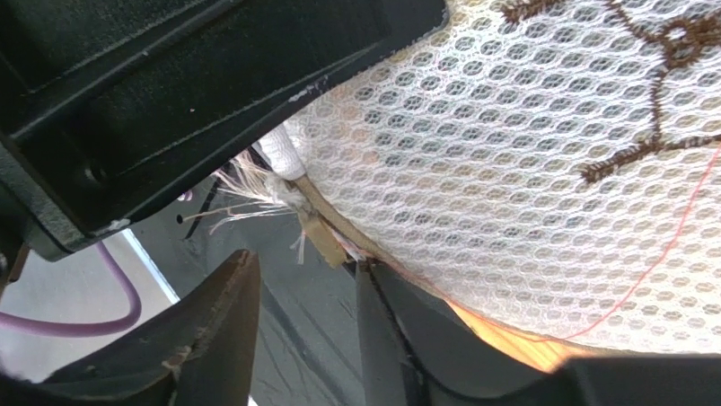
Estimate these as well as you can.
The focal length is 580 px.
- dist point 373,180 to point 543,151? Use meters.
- Best guess: 0.036 meters.
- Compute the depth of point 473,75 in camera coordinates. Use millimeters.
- Looks like 113 millimeters.
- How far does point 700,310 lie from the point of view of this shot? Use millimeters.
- About 134 millimeters.
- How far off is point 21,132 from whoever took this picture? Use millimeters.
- I'd say 88 millimeters.
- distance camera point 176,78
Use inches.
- Somewhere near 4.1 inches.
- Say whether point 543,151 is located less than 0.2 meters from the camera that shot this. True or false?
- true
